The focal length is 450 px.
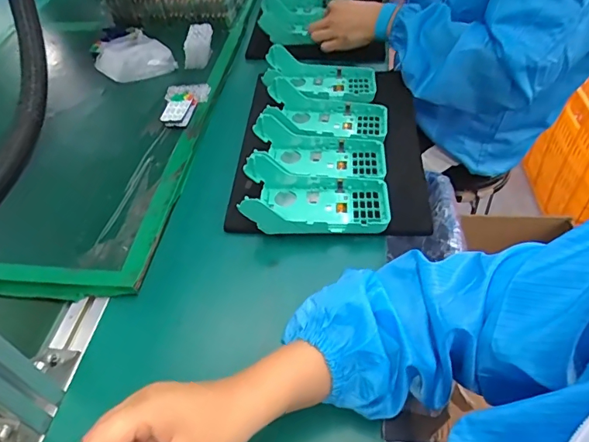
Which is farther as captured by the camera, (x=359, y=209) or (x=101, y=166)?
(x=101, y=166)

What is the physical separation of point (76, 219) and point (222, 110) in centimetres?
28.2

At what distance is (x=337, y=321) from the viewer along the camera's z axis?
37.1cm

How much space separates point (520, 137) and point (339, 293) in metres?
0.631

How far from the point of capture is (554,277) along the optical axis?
303mm

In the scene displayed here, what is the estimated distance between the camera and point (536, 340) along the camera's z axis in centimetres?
28.9

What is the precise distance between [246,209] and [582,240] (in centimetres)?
31.5

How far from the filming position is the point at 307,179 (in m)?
0.562

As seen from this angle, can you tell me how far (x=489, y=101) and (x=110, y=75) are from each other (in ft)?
2.012

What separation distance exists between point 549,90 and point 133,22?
74.7 cm

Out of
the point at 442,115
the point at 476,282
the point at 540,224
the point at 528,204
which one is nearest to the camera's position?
the point at 476,282

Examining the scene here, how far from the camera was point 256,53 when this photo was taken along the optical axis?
82.4cm

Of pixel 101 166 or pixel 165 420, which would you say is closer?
pixel 165 420

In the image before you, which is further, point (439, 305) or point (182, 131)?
point (182, 131)

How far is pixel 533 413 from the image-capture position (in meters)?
0.263

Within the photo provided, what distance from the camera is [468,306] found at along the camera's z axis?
35.9cm

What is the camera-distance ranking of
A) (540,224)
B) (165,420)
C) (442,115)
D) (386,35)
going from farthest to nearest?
1. (540,224)
2. (442,115)
3. (386,35)
4. (165,420)

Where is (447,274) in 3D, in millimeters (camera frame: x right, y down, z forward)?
(134, 47, 398)

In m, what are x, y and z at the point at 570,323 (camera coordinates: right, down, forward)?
(0.163, 0.061, 0.268)

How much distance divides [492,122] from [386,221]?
42.4 centimetres

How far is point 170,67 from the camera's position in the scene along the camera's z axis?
759 mm

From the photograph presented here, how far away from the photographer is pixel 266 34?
815 millimetres

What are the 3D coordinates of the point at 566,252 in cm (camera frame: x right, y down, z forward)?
(18.6, 2.2, 31.1)
